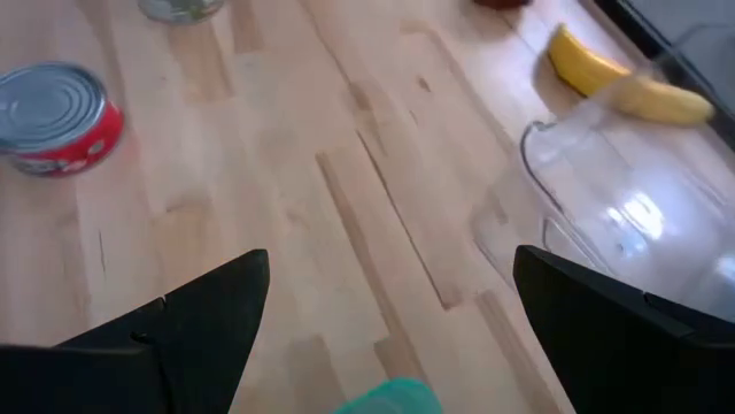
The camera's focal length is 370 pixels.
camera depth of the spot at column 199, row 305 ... 7.0 centimeters
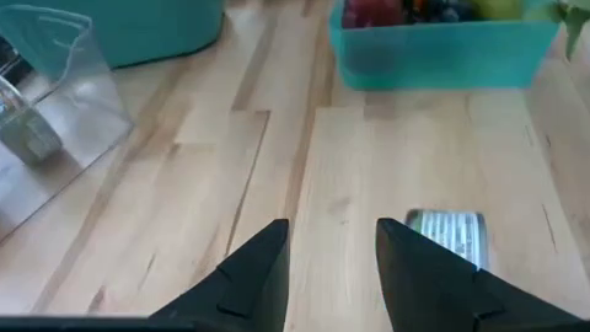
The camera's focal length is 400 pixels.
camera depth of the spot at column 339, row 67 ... 37.3 centimeters
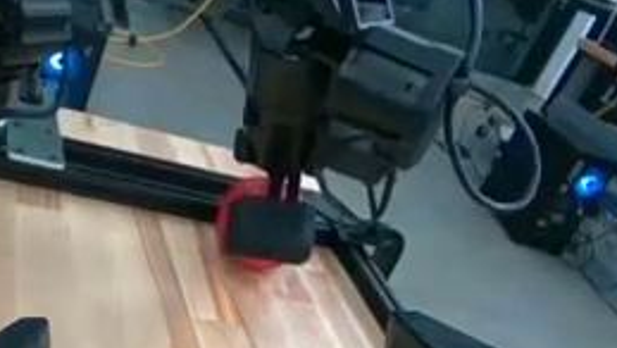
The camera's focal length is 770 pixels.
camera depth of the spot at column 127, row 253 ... 61.3 centimeters
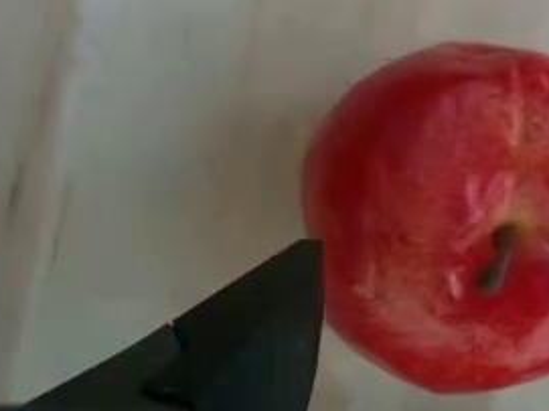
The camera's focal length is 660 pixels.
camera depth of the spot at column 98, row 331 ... 19.7 centimeters
